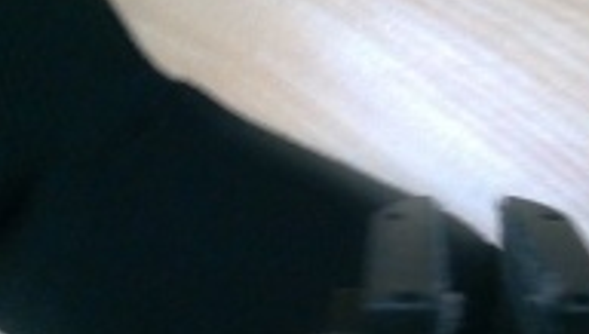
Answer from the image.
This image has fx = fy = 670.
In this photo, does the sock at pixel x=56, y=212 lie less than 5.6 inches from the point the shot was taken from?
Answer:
No
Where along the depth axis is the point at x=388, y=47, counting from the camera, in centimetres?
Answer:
20.5 centimetres
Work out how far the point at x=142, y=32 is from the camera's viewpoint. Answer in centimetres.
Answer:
23.1 centimetres
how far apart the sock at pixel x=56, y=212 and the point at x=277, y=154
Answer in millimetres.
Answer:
62 millimetres
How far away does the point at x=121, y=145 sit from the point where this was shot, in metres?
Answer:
0.203 metres
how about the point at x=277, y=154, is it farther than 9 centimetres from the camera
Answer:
Yes
